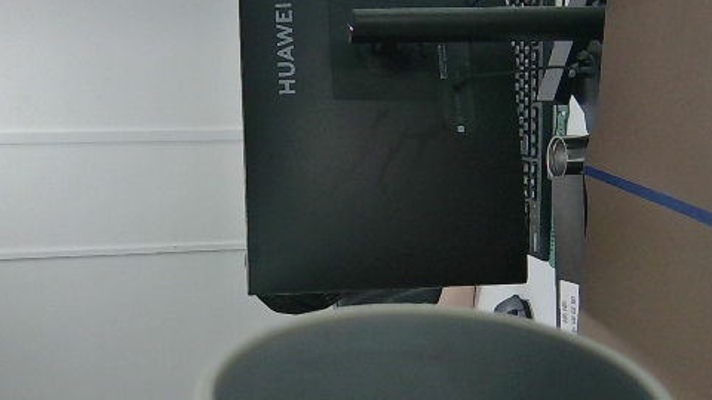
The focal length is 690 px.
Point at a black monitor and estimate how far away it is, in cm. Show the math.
Location: (386, 169)
Edge pixels: (243, 75), (511, 66)
Span in pixels = √((511 − 243)² + (75 − 66)²) = 268 px
Real span ≈ 31.0 cm
Depth = focal length × real span / span in pixels = 690 × 31.0 / 268 = 79.8 cm
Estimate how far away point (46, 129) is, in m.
2.35
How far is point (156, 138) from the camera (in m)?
2.44
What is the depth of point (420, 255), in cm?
74.6
